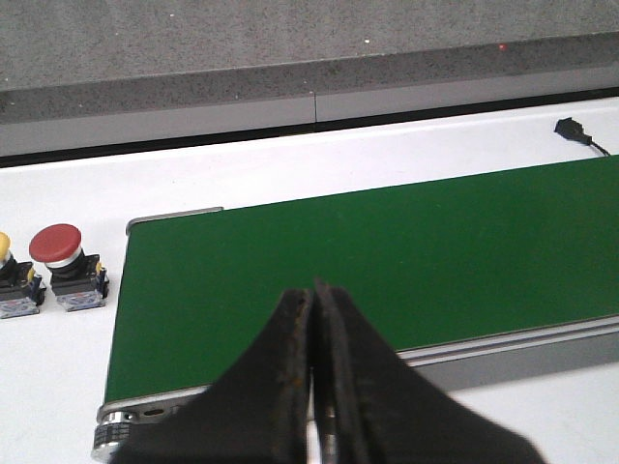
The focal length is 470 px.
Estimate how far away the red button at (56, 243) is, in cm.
36.4
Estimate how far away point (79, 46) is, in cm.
55.4
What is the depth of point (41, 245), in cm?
37.1
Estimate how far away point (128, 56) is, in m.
0.534
